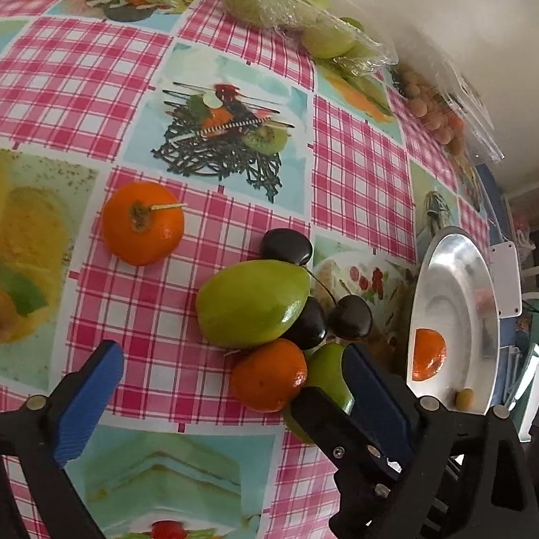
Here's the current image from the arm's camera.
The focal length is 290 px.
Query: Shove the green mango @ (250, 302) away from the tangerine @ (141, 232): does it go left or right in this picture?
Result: Right.
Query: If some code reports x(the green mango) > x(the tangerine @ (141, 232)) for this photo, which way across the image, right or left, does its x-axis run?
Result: Right.
